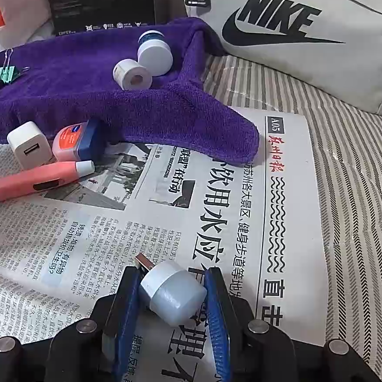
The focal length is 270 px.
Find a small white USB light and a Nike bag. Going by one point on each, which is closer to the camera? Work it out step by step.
Small white USB light: at (173, 295), depth ≈ 10.0 cm
Nike bag: at (320, 14), depth ≈ 19.0 cm
Compare the depths: 10.0 < 19.0
Answer: small white USB light
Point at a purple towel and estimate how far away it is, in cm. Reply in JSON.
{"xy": [89, 97], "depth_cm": 17.5}
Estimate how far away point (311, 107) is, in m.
0.23
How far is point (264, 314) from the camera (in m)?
0.11
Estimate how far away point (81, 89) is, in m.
0.25
